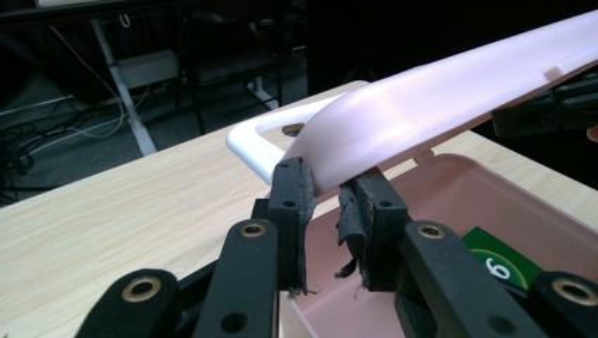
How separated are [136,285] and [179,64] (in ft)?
4.348

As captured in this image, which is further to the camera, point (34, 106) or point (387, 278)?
point (34, 106)

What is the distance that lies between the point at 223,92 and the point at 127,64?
0.636m

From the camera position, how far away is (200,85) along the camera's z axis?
1.225 m

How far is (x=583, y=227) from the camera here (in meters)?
0.225

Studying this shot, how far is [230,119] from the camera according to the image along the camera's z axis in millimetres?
1736

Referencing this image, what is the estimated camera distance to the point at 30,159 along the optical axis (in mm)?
1496

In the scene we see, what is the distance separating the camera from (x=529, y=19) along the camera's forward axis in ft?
2.521

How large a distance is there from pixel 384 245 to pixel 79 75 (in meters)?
2.106

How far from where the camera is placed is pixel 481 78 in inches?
4.18

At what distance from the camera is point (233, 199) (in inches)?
16.86

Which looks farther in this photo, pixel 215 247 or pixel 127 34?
pixel 127 34

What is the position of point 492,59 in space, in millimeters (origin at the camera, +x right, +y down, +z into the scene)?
(72, -40, 111)

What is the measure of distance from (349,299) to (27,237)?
0.403 metres

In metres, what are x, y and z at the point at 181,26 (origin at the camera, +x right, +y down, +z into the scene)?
(-0.412, -0.505, 1.074)

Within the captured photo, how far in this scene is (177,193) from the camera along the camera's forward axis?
43.8 cm

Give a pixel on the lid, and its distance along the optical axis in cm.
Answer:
(436, 106), 9.7 cm

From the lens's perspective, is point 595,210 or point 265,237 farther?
point 595,210
